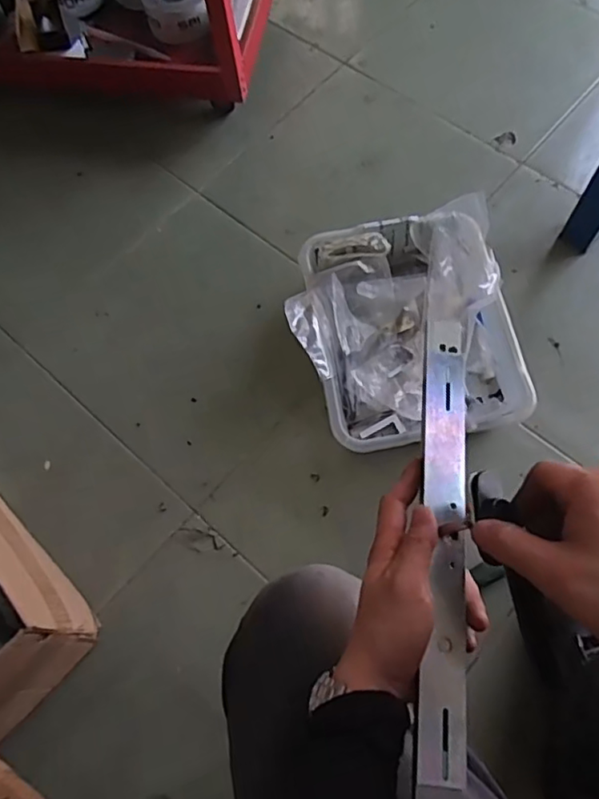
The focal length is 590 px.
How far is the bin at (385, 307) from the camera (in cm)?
85.8
